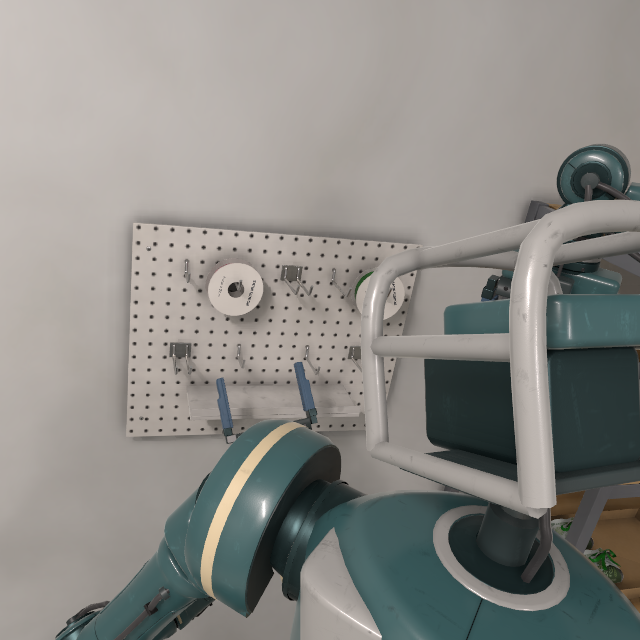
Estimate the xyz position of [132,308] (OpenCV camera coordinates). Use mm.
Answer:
(-308, -19, 971)

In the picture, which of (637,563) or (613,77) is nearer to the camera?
(613,77)

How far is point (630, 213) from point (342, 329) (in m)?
0.800

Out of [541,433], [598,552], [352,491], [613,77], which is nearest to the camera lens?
[541,433]

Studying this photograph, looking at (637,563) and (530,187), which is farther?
(637,563)

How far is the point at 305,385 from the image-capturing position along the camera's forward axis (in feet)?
2.936

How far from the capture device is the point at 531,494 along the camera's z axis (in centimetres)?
28.2

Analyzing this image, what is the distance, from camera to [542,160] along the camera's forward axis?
1.086 meters

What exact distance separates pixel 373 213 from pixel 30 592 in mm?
1013

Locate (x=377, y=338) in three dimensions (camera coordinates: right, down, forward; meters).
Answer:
(0.042, 0.013, 0.427)

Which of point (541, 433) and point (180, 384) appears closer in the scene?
point (541, 433)

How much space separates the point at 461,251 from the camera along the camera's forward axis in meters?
0.400

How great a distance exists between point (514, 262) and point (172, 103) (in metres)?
0.612

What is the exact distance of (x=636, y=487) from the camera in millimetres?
953

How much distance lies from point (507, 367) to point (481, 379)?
0.091 ft

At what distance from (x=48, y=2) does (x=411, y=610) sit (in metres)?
0.844

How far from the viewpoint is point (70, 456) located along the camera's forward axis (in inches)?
42.67

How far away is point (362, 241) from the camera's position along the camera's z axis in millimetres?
1031

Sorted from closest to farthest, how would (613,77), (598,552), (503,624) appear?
(503,624) → (613,77) → (598,552)

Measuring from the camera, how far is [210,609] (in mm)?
1348

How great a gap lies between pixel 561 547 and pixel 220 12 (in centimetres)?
79.9

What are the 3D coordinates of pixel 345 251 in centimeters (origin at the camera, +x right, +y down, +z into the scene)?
(4.5, -12.0, 103.0)

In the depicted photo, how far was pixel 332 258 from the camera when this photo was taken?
1.030 m
